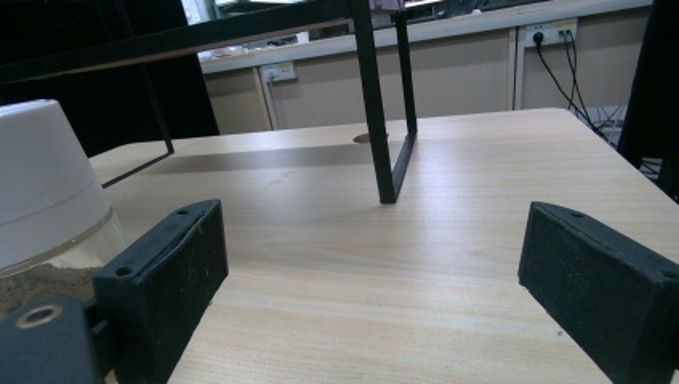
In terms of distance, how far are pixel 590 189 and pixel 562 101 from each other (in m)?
1.37

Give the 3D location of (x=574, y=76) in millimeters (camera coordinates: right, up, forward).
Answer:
(927, 463, 1356)

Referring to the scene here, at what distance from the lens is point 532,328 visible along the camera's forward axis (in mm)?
171

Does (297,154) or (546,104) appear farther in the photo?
(546,104)

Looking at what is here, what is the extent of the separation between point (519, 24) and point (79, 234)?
1.58 m

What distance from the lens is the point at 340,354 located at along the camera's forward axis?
17.4cm

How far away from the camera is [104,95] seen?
1305mm

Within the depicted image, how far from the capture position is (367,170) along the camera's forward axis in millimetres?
397

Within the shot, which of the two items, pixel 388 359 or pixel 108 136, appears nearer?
pixel 388 359

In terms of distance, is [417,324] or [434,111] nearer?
[417,324]

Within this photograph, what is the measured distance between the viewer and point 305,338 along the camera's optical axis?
186 millimetres

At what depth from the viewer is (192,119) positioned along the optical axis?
133.5cm

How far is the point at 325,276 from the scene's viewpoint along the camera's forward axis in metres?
0.23

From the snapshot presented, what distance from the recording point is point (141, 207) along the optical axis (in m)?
0.40

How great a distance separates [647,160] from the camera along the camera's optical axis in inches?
41.72

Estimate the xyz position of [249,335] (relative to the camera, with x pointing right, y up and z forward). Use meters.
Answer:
(-0.049, -0.079, 0.192)

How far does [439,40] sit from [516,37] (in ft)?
0.95

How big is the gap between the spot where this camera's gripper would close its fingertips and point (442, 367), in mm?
94

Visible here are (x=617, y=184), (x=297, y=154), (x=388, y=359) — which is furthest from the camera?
(x=297, y=154)

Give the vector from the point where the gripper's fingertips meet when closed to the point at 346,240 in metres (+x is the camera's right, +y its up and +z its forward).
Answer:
(-0.003, -0.028, 0.153)

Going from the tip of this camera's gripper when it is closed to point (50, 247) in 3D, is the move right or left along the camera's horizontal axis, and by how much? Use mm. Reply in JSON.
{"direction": "left", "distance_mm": 114}

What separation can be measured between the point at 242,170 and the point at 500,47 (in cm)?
131.7

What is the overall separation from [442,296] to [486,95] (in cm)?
146.8

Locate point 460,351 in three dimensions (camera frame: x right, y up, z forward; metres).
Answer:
(0.058, -0.075, 0.165)

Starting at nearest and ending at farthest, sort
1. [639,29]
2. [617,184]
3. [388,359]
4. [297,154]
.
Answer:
[388,359] < [617,184] < [297,154] < [639,29]

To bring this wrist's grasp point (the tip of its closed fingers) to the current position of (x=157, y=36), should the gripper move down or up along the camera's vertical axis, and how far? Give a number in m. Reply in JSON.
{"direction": "up", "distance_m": 0.146}

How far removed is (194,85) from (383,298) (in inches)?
53.04
